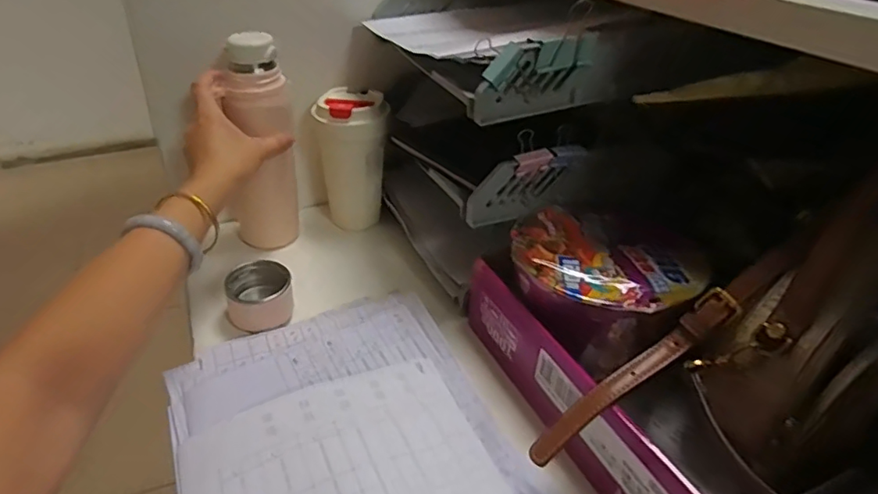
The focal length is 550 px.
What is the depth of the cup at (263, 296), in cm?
53.5
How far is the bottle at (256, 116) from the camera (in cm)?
58.7
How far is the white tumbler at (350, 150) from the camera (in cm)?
64.4
